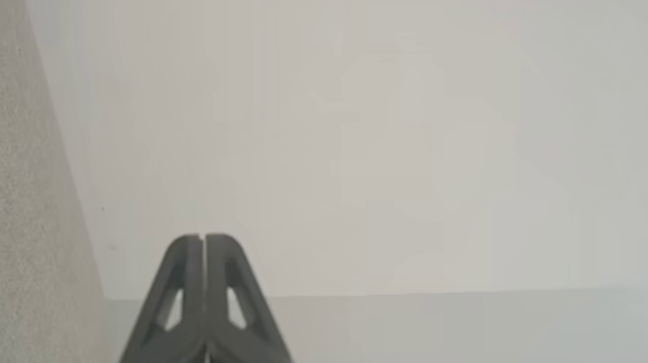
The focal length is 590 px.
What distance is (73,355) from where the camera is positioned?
382mm

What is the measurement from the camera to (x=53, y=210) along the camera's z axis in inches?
13.82

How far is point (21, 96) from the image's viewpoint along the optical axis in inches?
12.04

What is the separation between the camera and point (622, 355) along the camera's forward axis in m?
0.831

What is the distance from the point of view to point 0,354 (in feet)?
0.877

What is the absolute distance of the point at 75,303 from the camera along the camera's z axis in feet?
1.284

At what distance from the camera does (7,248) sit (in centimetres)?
27.6
